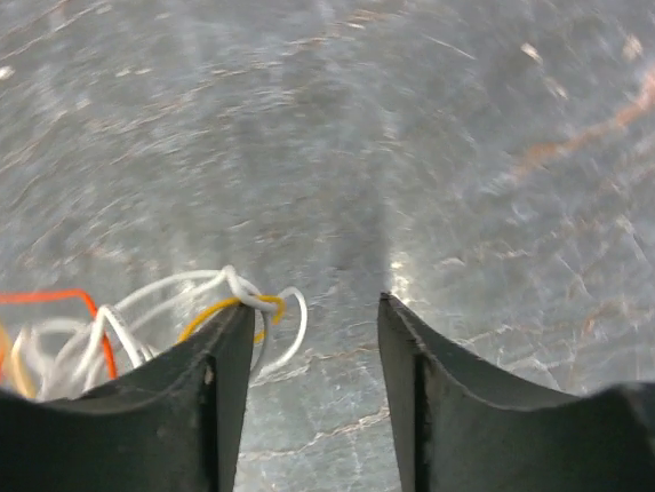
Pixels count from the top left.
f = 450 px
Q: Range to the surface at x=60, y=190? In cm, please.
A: 22.9 cm
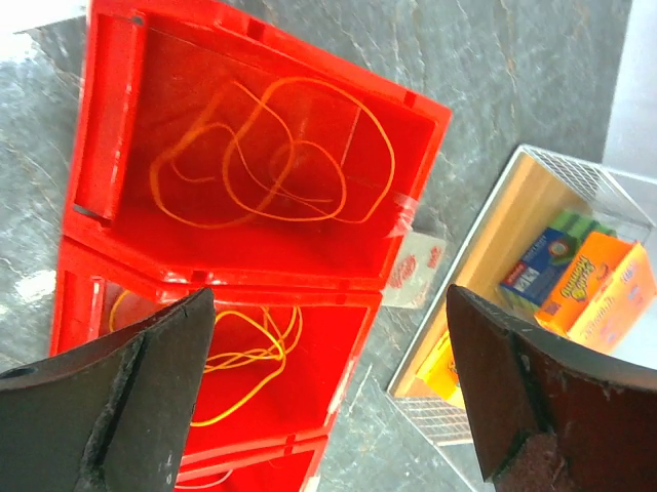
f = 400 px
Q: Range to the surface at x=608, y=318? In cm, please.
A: 37.6 cm
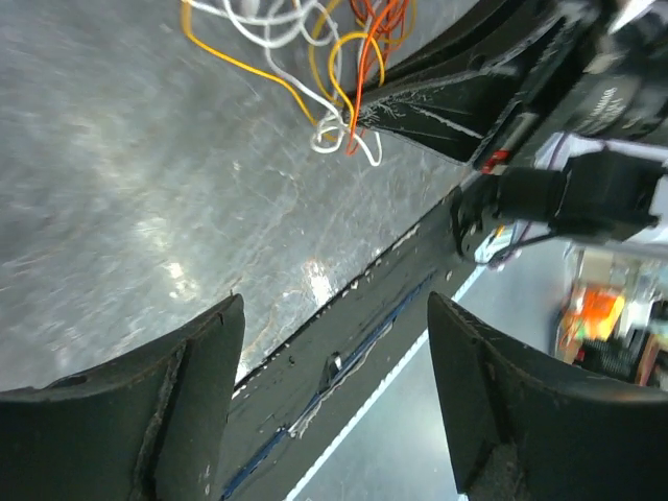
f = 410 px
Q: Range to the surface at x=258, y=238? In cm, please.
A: 25.2 cm
